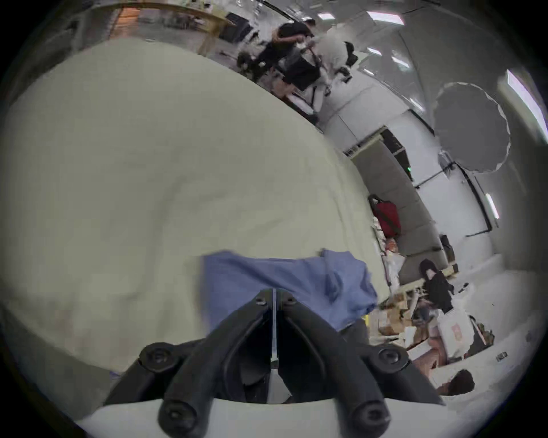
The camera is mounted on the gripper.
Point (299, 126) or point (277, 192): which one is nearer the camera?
point (277, 192)
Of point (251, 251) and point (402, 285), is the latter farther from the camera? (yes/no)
Yes.
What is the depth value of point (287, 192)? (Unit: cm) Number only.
38.0
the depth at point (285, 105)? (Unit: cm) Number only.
85.4
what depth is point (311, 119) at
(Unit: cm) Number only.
221.1
